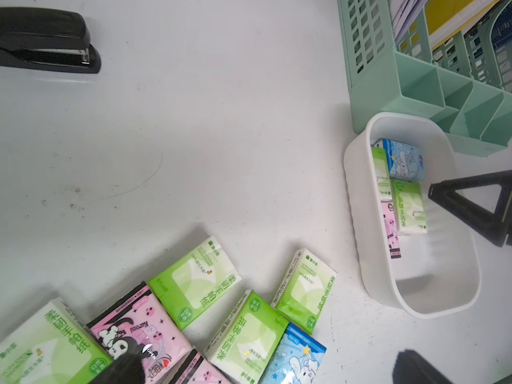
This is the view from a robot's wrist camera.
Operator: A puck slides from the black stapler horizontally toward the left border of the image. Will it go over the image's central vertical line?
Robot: no
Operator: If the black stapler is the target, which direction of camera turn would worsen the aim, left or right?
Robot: right
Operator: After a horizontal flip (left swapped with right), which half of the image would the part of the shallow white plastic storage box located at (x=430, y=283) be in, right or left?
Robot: left
